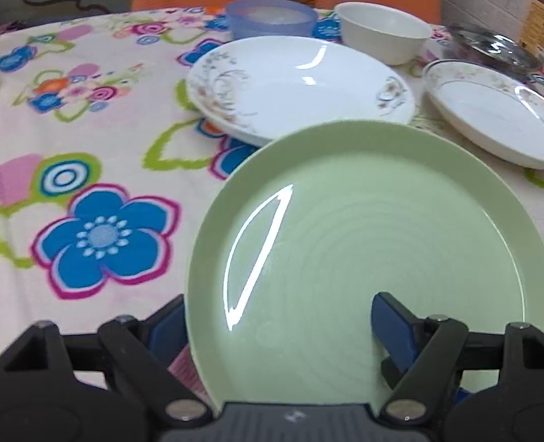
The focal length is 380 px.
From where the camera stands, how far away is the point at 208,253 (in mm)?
144

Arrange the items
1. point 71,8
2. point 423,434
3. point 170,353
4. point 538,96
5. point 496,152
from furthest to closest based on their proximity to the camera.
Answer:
point 71,8, point 538,96, point 496,152, point 170,353, point 423,434

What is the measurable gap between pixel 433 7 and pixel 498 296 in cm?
100.8

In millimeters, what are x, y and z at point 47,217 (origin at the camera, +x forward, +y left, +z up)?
(205, 142, 1)

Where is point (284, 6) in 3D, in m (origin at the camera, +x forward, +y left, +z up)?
(0.382, -0.010, 0.247)

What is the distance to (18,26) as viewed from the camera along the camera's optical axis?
106.2 centimetres

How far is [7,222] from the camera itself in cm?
19.9

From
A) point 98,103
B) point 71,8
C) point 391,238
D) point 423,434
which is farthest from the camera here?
point 71,8

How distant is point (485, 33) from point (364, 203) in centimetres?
42.8

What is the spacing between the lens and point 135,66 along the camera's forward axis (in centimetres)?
33.7

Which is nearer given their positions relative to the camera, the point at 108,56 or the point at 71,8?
the point at 108,56

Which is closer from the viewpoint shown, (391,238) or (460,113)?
(391,238)

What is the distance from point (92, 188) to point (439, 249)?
20.6cm

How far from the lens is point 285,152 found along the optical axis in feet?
0.538

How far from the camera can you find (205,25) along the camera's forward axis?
0.418 m

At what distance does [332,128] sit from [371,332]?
0.092m

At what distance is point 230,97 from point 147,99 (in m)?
0.073

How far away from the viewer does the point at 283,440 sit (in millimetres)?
54

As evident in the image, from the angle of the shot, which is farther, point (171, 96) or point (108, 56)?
point (108, 56)

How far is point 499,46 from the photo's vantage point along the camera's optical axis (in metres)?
0.404

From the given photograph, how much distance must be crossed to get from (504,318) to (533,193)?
16.7 cm

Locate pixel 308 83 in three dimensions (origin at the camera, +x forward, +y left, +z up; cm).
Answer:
(32.0, -3.2, 12.4)

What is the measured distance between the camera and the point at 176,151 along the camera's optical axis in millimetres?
253
